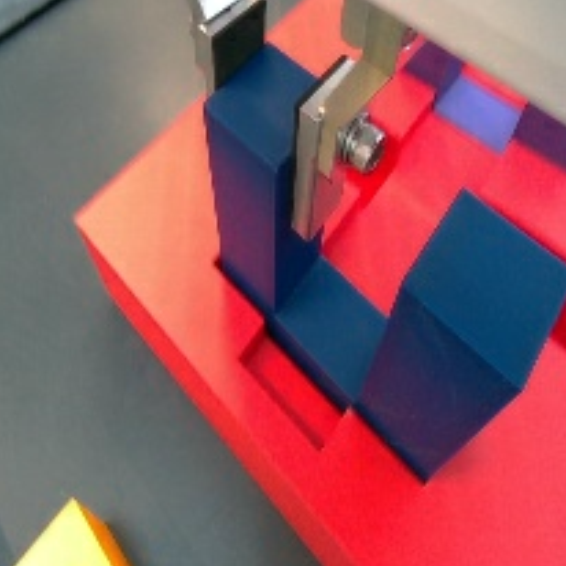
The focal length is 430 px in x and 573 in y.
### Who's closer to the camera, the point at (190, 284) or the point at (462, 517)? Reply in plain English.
Of the point at (190, 284) and the point at (462, 517), the shallower in depth is the point at (462, 517).

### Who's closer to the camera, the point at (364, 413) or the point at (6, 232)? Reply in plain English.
Of the point at (364, 413) and the point at (6, 232), the shallower in depth is the point at (364, 413).

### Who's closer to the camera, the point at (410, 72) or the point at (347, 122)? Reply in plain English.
Of the point at (410, 72) and the point at (347, 122), the shallower in depth is the point at (347, 122).

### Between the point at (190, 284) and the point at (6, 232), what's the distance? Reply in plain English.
The point at (6, 232) lies at a distance from the point at (190, 284) of about 0.155 metres.

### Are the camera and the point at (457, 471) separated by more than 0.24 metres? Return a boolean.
False

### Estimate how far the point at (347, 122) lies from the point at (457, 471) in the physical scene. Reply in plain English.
From the point at (457, 471) to the point at (347, 122) it is 0.098 metres.

